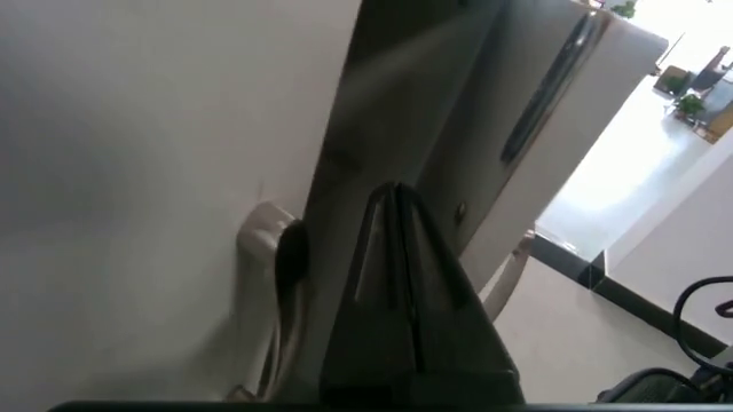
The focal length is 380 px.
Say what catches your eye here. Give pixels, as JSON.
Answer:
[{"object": "handle", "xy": [269, 229]}]

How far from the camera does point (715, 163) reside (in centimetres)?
110.8

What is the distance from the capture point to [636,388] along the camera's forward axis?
317mm

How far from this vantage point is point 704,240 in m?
1.17

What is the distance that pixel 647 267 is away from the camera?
1.26 meters

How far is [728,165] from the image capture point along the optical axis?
1.10m

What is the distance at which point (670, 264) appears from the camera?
122.4cm

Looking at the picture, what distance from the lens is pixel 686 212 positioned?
1.17 metres
